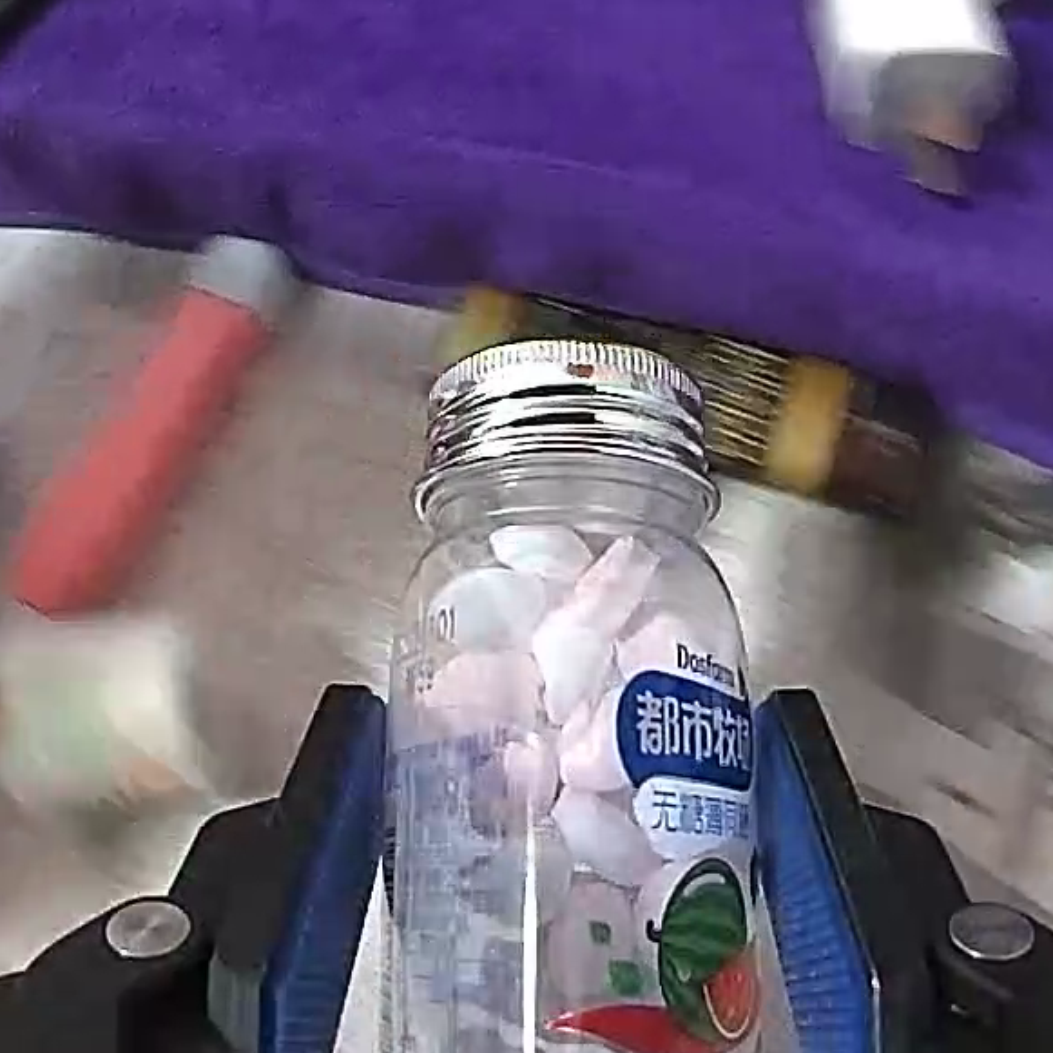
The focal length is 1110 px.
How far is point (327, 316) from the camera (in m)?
0.202
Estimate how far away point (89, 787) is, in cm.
14.1
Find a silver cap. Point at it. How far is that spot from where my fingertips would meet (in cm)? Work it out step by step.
Where the fingertips would meet: at (578, 743), depth ≈ 12.9 cm
Silver cap: at (530, 401), depth ≈ 11.2 cm
Ahead = object depth - fingertip depth = 11.2 - 12.9 = -1.7 cm
Right of the fingertips ≈ -0.5 cm
Down from the fingertips ≈ -4.0 cm
Straight-line distance = sqrt(ahead^2 + right^2 + down^2) = sqrt((-1.7)^2 + (-0.5)^2 + (-4.0)^2) = 4.4 cm
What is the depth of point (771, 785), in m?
0.105
